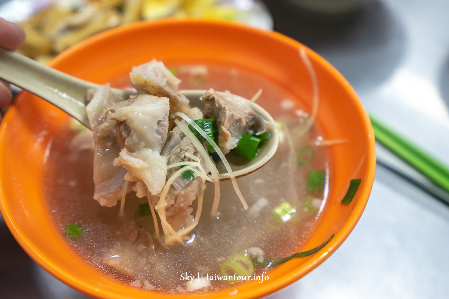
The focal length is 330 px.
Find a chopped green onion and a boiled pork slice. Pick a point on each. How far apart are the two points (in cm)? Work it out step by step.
Chopped green onion: pixel (292, 256), depth ~ 12.5 cm
Boiled pork slice: pixel (230, 117), depth ~ 12.9 cm
Difference in the image plane ~ 5.8 cm
Depth difference = 12.9 - 12.5 = 0.4 cm
Straight-line distance = sqrt(difference in the image plane**2 + depth difference**2) = sqrt(5.8**2 + 0.4**2) = 5.8 cm
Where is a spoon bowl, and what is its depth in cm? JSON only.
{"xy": [264, 149], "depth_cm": 13.9}
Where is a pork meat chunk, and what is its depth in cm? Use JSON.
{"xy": [103, 156], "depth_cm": 12.8}
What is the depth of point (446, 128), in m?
0.203
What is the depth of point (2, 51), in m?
0.144
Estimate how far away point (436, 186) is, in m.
0.177
